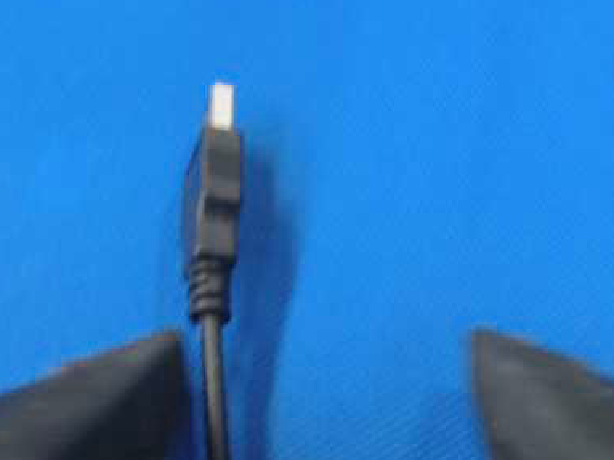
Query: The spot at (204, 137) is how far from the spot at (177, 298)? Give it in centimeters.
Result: 2.9
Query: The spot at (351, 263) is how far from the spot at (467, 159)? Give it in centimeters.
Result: 3.3
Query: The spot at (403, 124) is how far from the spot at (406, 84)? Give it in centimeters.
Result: 1.0
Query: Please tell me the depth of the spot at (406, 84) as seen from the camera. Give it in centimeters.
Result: 21.2
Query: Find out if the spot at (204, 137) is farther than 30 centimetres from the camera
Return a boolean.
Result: False
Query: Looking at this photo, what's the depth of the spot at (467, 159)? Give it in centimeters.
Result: 20.1
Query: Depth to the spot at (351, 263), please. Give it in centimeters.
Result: 18.7
